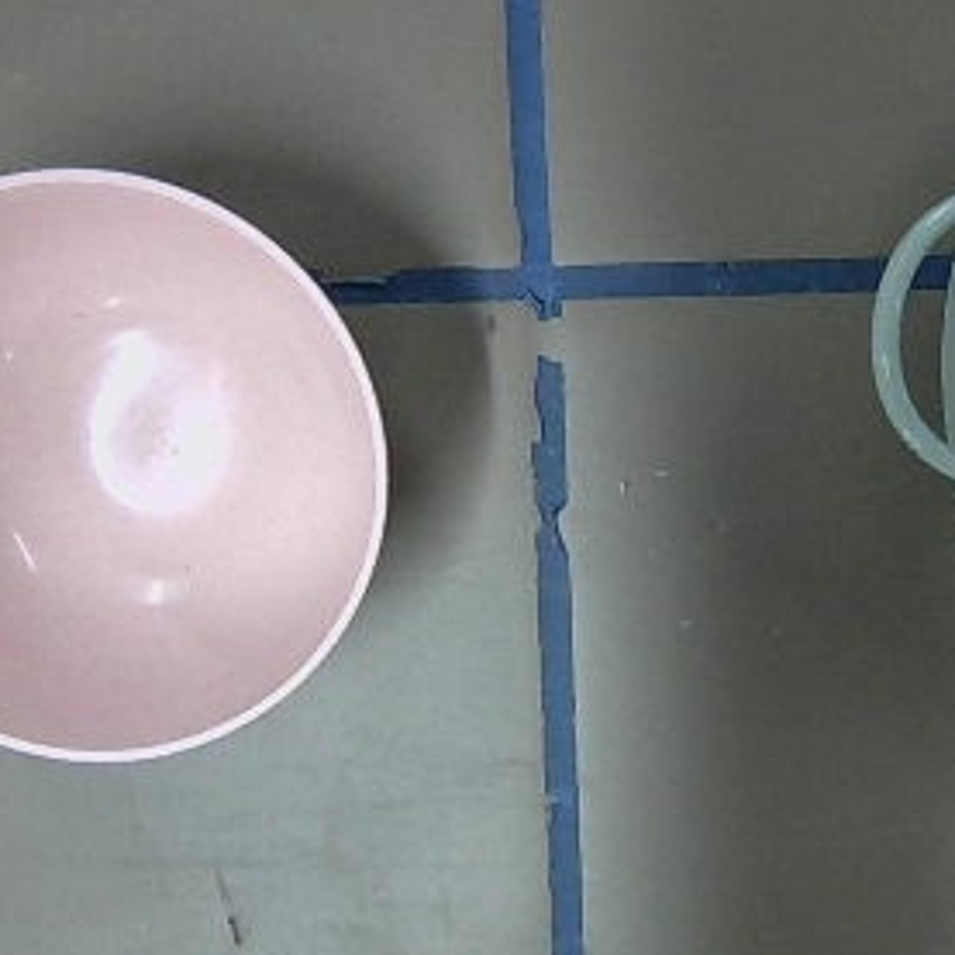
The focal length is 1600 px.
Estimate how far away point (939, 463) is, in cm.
35.7
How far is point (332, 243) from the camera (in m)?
0.463
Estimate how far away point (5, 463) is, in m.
0.453
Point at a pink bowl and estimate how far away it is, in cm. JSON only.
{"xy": [87, 453], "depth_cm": 46.0}
